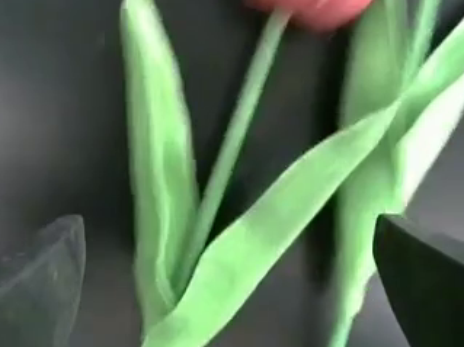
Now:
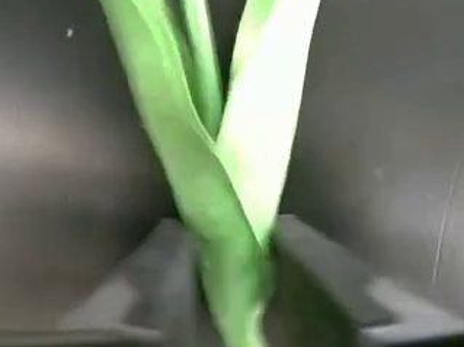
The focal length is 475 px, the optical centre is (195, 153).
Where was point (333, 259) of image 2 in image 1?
on the gripper
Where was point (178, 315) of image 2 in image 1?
on the gripper
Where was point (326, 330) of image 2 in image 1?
on the gripper
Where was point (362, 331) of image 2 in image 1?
on the gripper
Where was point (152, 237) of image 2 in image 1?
on the gripper
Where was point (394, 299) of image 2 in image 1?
on the gripper
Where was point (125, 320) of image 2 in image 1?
on the gripper
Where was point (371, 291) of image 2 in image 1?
on the gripper
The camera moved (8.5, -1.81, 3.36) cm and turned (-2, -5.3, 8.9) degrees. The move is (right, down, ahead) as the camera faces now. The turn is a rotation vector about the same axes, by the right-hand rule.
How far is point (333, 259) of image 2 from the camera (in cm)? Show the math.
Same point in image 1: it moves with the camera, so can't triangulate
Estimated depth ≈ 8.1 cm
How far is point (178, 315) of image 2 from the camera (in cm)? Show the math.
Same point in image 1: it moves with the camera, so can't triangulate
Estimated depth ≈ 7.4 cm
